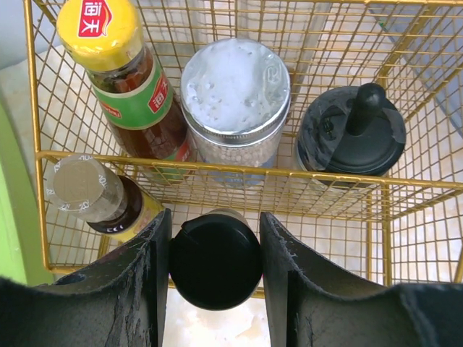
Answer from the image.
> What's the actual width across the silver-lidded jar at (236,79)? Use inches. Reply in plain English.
Width-wise, the silver-lidded jar at (236,79) comes in at 2.1 in.
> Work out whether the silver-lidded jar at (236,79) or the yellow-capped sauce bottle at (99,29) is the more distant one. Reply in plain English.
In terms of distance to the camera, between the silver-lidded jar at (236,79) and the yellow-capped sauce bottle at (99,29) the larger belongs to the silver-lidded jar.
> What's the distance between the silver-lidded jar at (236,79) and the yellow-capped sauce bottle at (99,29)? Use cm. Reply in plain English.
The distance from the silver-lidded jar at (236,79) to the yellow-capped sauce bottle at (99,29) is 6.6 cm.
